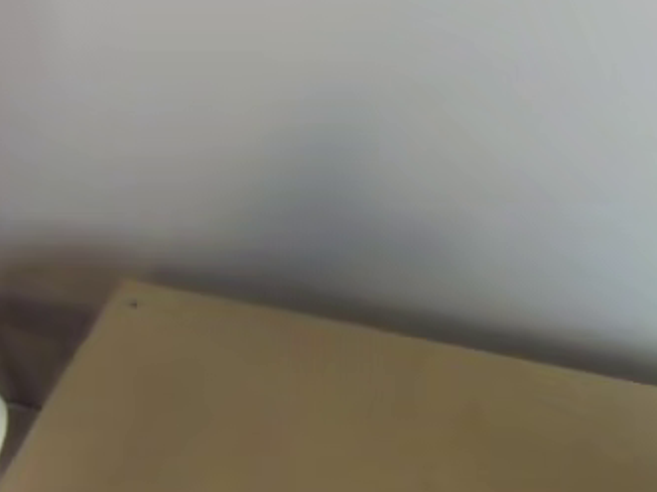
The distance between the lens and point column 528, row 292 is 24.9 inches.
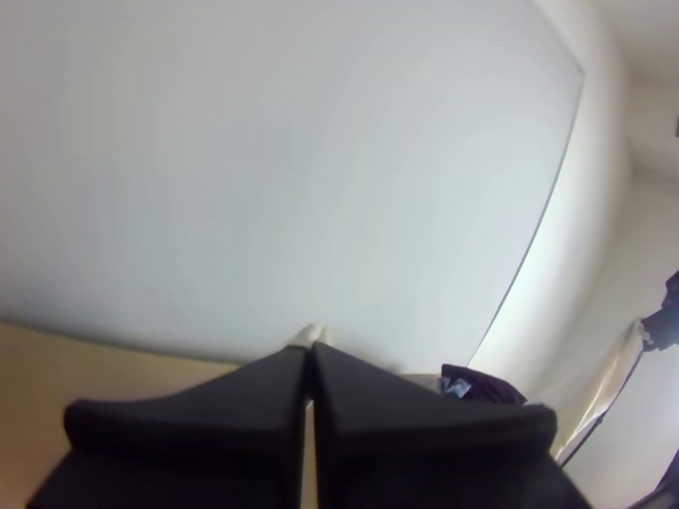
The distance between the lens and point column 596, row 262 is 64.1 inches.
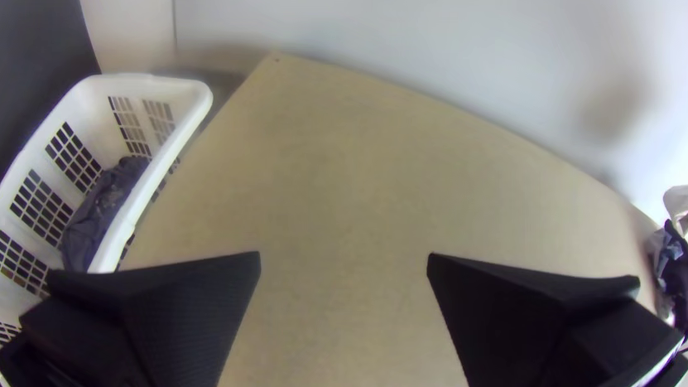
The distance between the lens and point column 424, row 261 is 11.8 inches.
